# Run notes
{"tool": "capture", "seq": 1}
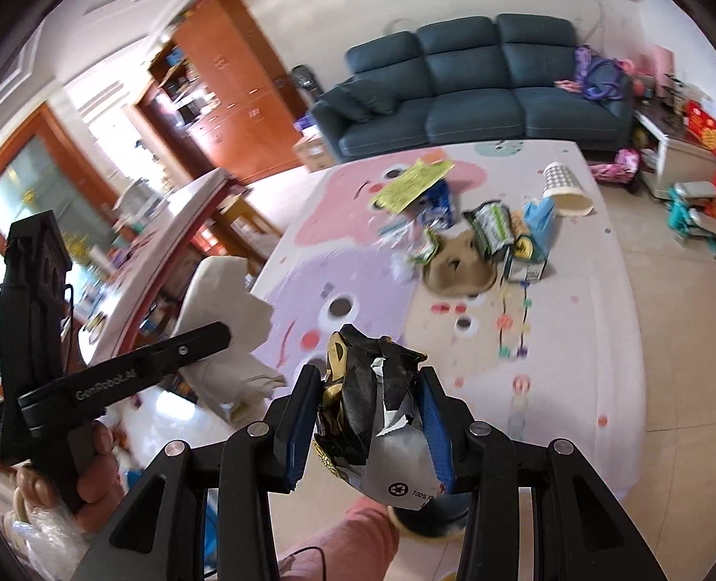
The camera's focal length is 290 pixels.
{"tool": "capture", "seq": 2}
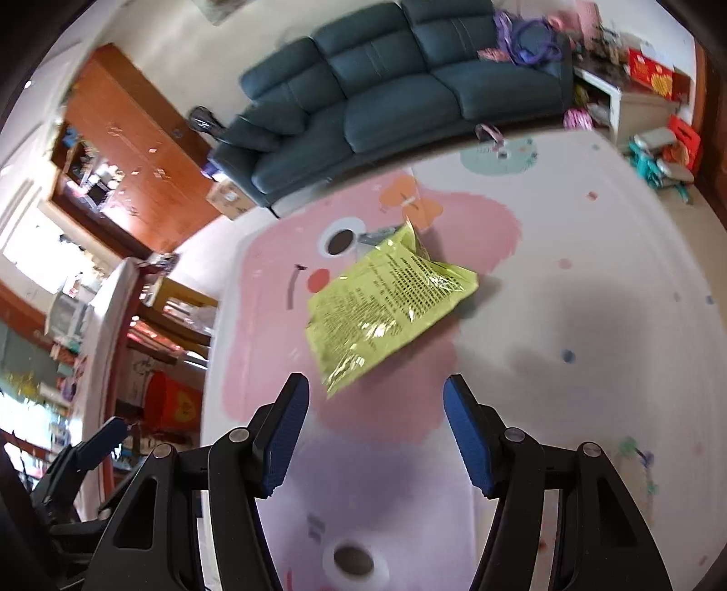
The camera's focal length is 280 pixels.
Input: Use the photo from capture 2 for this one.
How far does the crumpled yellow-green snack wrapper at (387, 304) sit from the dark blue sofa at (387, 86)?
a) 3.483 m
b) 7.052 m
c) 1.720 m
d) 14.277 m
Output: c
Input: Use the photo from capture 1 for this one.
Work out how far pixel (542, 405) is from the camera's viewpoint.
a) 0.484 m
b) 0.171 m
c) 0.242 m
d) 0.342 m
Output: c
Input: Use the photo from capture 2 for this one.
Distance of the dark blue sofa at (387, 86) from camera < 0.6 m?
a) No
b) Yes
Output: a
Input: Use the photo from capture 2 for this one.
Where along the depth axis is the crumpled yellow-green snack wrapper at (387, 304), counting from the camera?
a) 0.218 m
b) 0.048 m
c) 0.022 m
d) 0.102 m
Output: a
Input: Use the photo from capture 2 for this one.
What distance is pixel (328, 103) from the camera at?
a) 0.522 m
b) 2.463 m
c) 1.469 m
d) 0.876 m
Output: c
